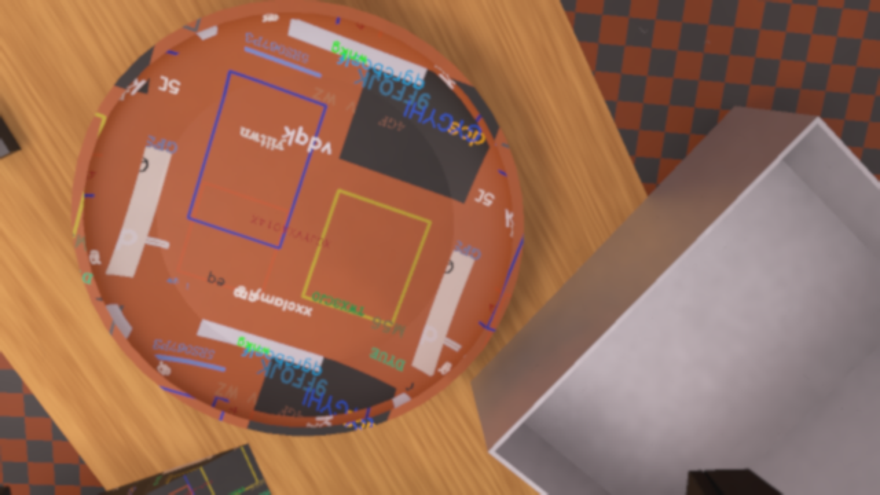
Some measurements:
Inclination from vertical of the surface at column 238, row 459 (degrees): 69
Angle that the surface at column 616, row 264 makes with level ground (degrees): 90
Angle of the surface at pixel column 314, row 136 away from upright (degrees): 90
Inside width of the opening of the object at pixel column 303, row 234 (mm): 177
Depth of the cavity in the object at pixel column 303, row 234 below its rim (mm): 17
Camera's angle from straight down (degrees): 15
